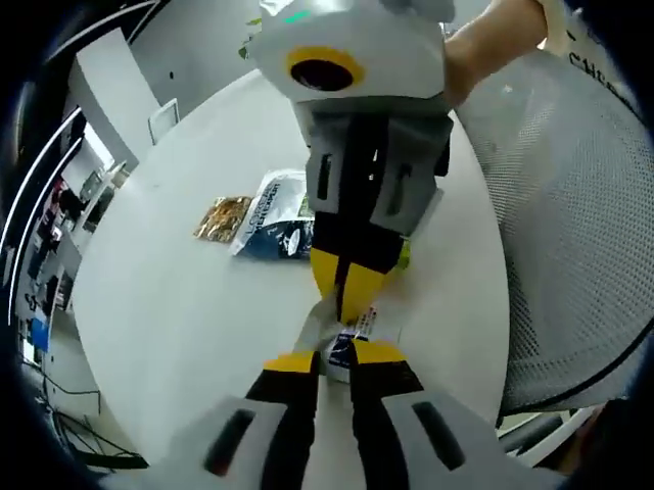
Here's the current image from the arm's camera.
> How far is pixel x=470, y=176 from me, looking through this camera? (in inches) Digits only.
6.9
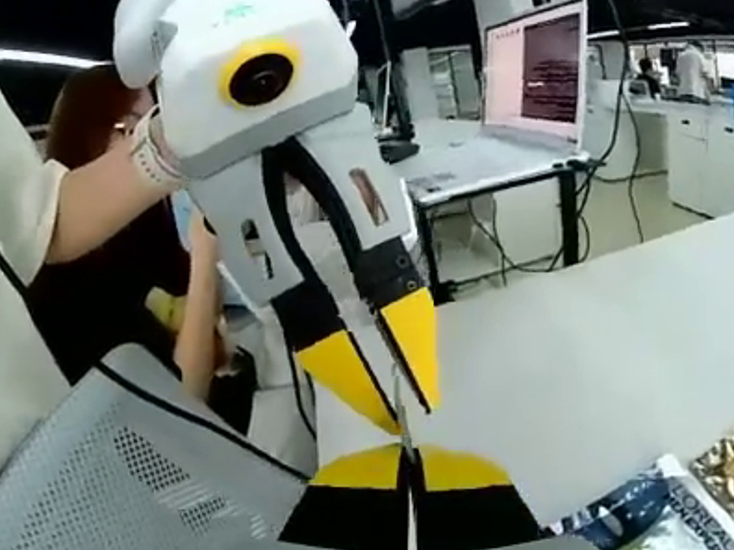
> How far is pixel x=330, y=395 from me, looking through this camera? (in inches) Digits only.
14.4
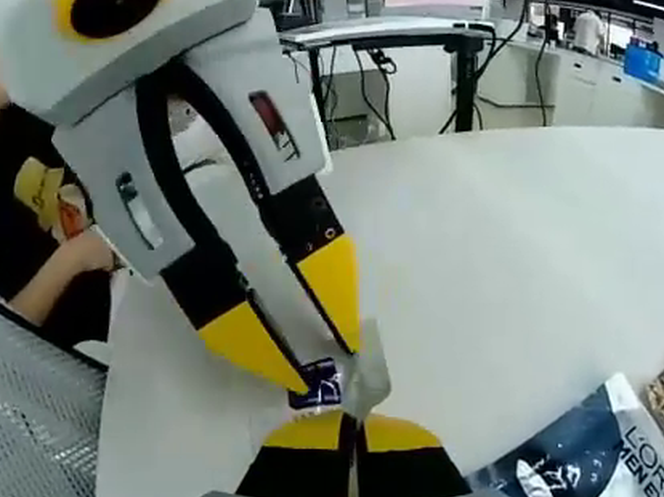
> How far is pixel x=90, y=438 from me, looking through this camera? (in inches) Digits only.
4.6
